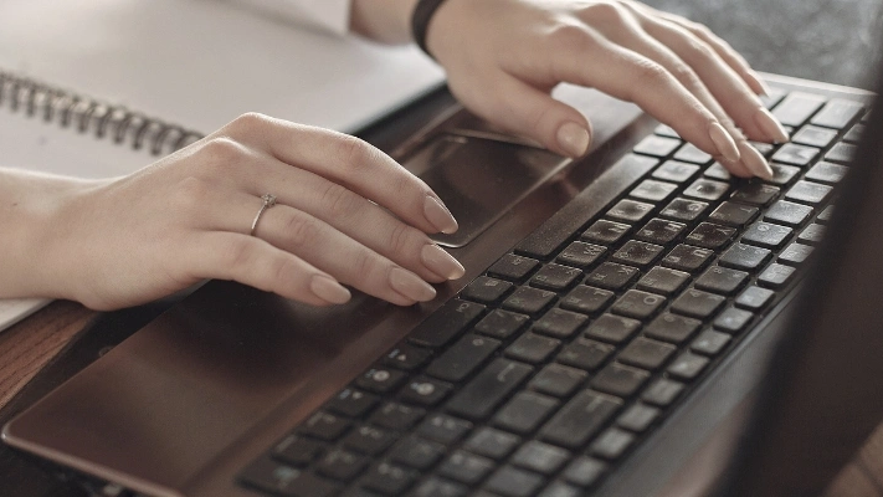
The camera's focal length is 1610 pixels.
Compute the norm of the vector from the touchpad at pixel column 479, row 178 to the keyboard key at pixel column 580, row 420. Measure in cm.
16.9cm.
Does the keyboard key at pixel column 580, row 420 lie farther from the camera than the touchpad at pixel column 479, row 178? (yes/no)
No.
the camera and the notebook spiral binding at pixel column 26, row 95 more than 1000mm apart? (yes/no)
No.
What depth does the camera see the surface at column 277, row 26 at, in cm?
78.1cm.
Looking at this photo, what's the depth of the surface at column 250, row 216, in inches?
21.1in.
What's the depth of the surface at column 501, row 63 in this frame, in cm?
65.5cm.
